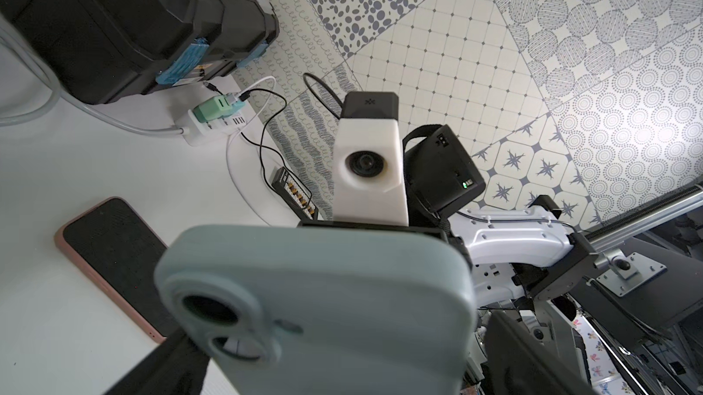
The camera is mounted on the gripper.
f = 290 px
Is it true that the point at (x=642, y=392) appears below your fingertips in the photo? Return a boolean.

True

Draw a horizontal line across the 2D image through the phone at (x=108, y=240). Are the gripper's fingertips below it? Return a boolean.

True

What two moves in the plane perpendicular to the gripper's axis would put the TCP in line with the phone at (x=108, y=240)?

Left: 23.5 cm and down: 10.5 cm

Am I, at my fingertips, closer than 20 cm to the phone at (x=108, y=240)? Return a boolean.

False

